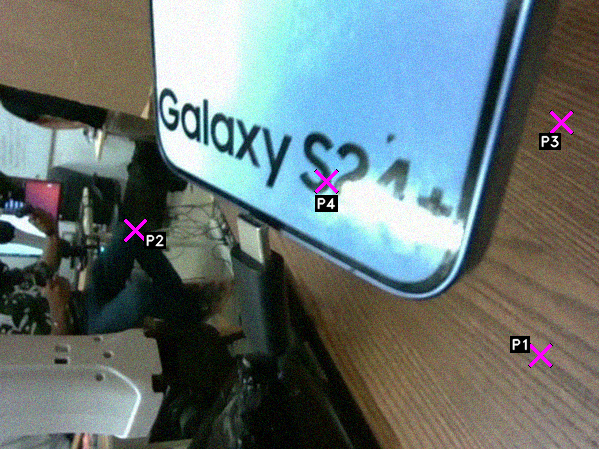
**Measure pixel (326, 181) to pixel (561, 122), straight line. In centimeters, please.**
25 cm

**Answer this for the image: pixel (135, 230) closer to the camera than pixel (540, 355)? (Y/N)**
N

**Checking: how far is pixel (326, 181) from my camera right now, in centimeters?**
6 cm

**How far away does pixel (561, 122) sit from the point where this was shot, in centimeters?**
26 cm

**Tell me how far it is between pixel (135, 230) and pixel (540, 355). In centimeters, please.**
216 cm

